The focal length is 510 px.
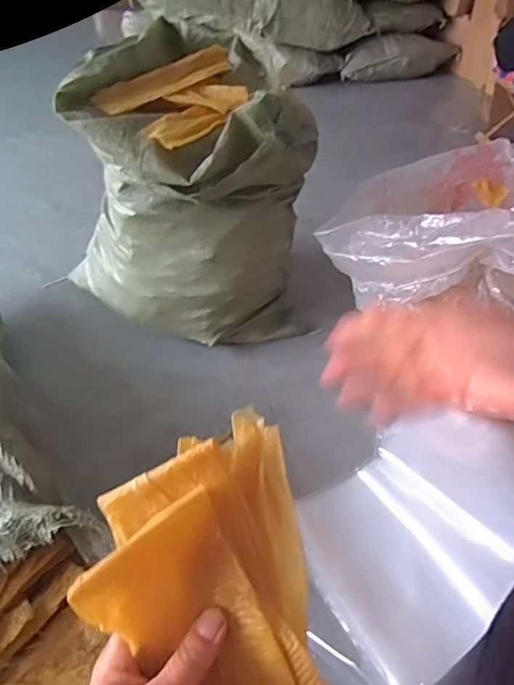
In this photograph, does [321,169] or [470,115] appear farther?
[470,115]

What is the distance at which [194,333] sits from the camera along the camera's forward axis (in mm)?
1084

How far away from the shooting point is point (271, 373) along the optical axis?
1079 mm

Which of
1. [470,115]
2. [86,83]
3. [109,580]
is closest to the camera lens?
[109,580]

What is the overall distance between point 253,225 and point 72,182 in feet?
3.195

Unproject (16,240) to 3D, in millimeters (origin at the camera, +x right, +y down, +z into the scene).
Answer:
(-681, -289, 1455)

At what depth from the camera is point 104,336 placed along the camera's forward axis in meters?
1.159

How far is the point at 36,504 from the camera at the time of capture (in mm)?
610

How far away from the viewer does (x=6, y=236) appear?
1.484 m

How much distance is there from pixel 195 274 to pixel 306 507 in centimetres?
47.0

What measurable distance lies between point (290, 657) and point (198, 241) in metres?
0.761

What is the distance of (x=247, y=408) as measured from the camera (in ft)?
1.093

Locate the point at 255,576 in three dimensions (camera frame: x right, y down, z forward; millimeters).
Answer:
(-1, 140, 307)

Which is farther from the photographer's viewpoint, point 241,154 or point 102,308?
point 102,308

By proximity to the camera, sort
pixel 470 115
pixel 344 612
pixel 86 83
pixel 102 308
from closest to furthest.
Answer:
1. pixel 344 612
2. pixel 86 83
3. pixel 102 308
4. pixel 470 115

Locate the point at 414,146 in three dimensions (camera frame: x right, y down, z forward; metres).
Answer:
(0.677, -0.839, 2.205)

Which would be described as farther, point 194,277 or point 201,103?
point 194,277

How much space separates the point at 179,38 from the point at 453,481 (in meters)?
0.947

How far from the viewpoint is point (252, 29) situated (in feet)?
7.331

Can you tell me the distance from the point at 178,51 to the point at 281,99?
281 millimetres

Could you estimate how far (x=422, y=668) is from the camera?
655 mm

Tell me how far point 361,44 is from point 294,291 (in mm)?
1860

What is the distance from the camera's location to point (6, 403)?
74.1 cm
